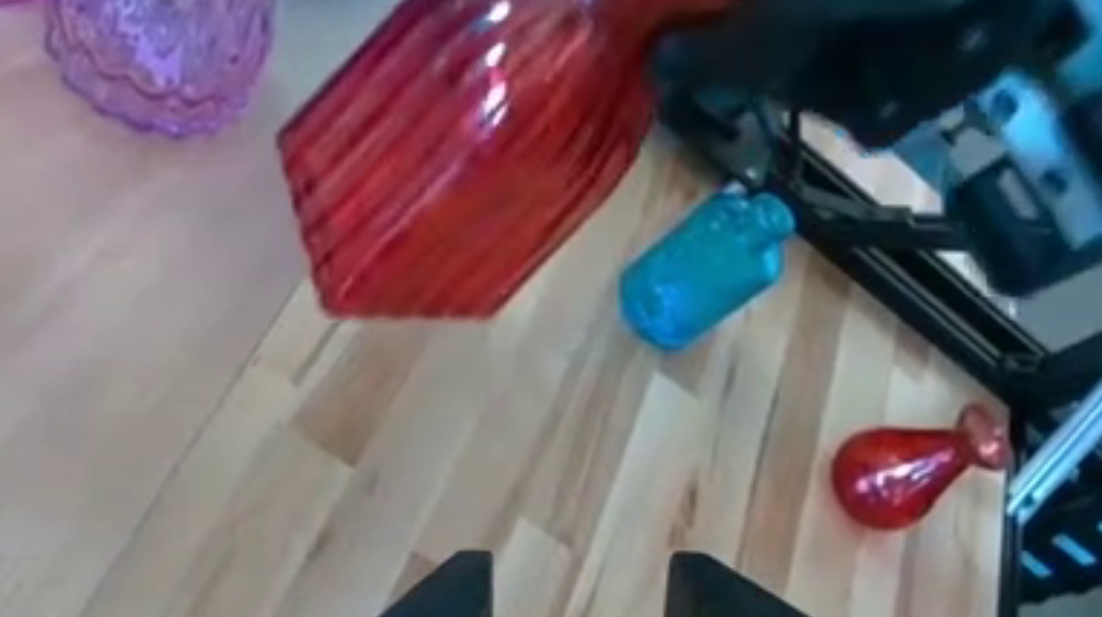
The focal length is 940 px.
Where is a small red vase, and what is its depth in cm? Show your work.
Position in the image: (895, 468)
Edges: (835, 491), (1008, 448)
Size in the image = sqrt((1008 - 835)^2 + (491 - 448)^2) = 178 px
Physical size ≈ 10.6 cm
Distance from the camera = focal length * physical size / size in the image = 940 * 10.6 / 178 = 56.0 cm
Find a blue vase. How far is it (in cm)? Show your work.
Position in the image: (711, 266)
Edges: (629, 321), (787, 209)
Size in the image = sqrt((787 - 629)^2 + (321 - 209)^2) = 194 px
Physical size ≈ 11.5 cm
Distance from the camera = focal length * physical size / size in the image = 940 * 11.5 / 194 = 55.7 cm
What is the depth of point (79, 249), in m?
0.274
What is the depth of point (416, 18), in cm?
18.7
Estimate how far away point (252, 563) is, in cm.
41.4
